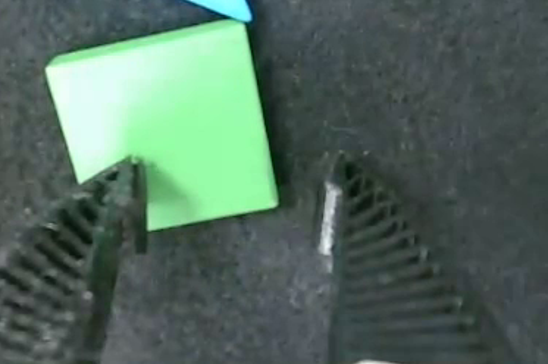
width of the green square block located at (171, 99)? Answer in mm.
Roughly 35 millimetres.

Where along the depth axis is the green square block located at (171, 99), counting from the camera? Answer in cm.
Roughly 11.7 centimetres.

